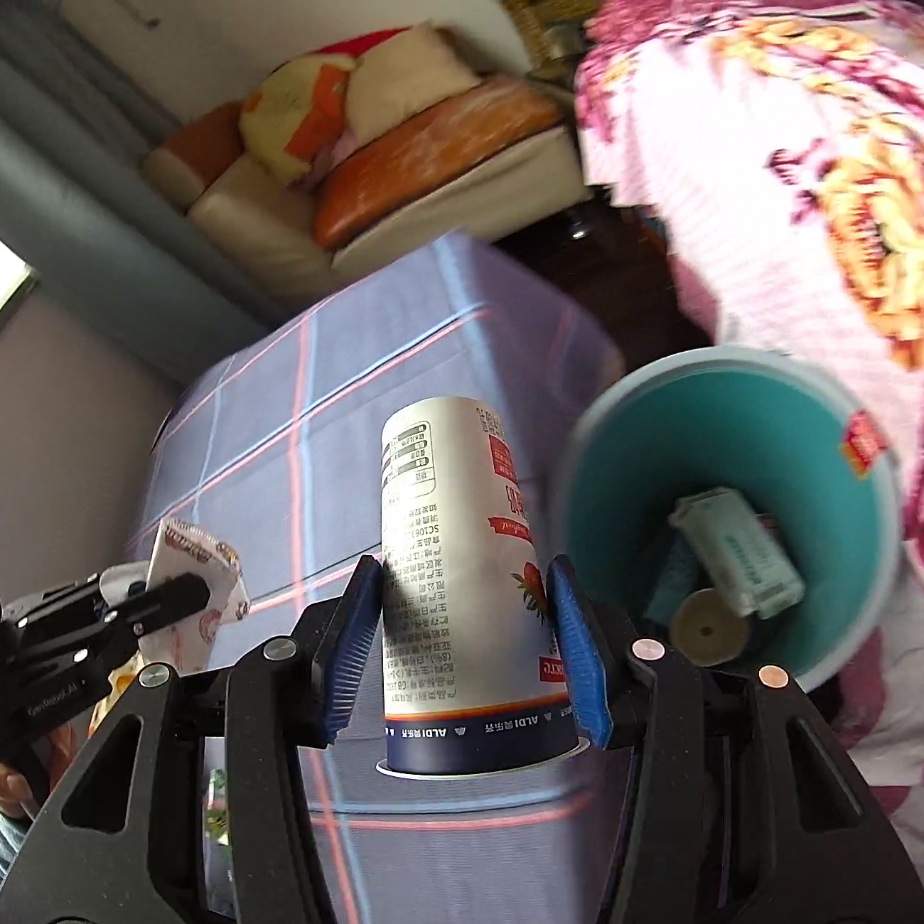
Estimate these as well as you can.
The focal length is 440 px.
Input: Judging by the image, how wide do you think the white paper cup at (450,484) is?
1) 9 centimeters 2) 4 centimeters
Output: 2)
Input: From where this photo was taken, how far away is the teal bin at (757,427)?
1) 53 centimeters 2) 29 centimeters 3) 16 centimeters
Output: 2)
Input: ok so the round disc at (707,630) and the mask at (187,551), which one is further away from the camera in this shot
1) the round disc 2) the mask
Output: 1)
Input: Which object, the white paper cup at (450,484) or the white-green carton at (736,555), has more distance to the camera?
1) the white paper cup 2) the white-green carton
Output: 2)
